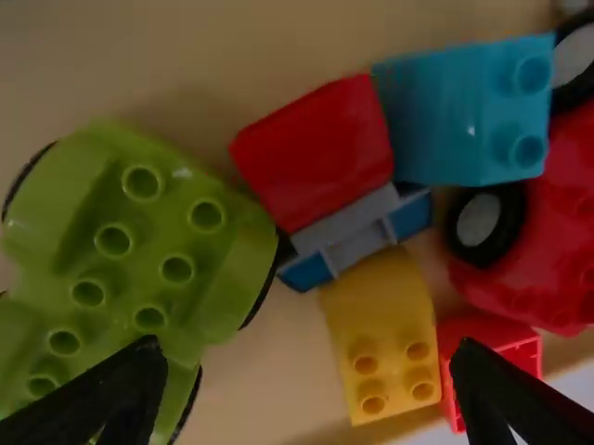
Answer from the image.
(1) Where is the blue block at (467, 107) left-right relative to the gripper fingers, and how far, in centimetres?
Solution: 3.6 cm right
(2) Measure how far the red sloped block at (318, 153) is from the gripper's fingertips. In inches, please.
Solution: 2.1 in
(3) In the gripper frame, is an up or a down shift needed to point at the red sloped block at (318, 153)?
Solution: up
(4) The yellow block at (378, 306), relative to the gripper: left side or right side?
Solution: right
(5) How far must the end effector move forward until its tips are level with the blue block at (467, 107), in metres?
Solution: 0.014 m
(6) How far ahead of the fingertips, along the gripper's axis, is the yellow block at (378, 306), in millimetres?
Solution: 17 mm
